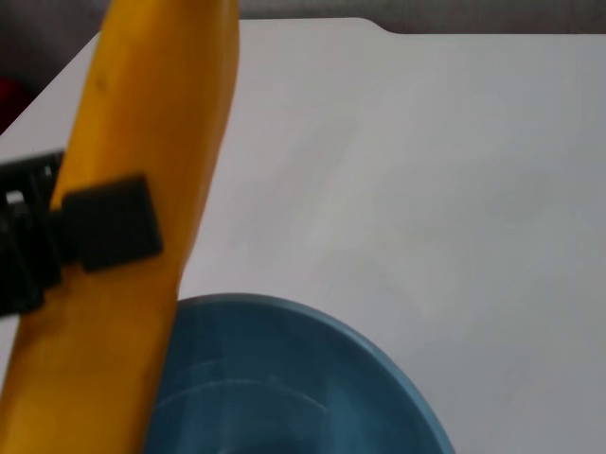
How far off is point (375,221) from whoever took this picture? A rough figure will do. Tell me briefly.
Its depth is about 38 cm.

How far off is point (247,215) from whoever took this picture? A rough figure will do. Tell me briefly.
Its depth is about 42 cm.

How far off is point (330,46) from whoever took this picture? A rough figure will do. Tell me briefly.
Its depth is about 52 cm.

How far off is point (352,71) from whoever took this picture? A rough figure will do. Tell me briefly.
Its depth is about 49 cm.

